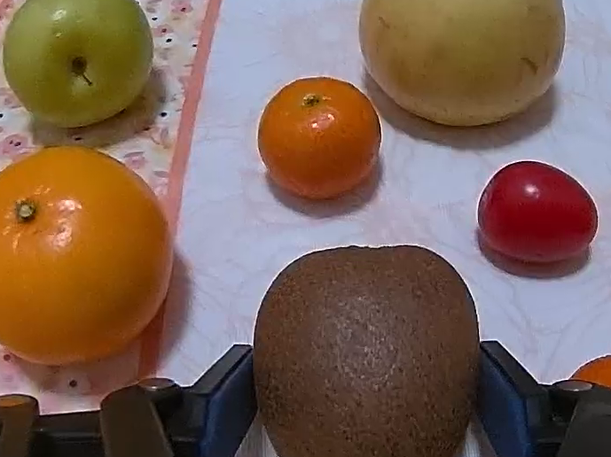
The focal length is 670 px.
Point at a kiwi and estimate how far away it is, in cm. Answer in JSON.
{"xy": [367, 354], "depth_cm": 12.8}
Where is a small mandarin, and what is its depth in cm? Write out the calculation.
Pixel: (318, 136)
Endpoints: (319, 76), (319, 201)
Apparent size = 201 − 76 = 125 px
Physical size ≈ 3.7 cm
Depth = focal length × physical size / apparent size = 670 × 3.7 / 125 = 19.8 cm
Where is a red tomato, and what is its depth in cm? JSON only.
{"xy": [537, 210], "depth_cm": 17.9}
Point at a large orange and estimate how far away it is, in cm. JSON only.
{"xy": [66, 254], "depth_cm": 14.3}
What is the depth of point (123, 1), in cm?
20.6
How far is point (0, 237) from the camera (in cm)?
14.1
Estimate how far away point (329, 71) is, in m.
0.24
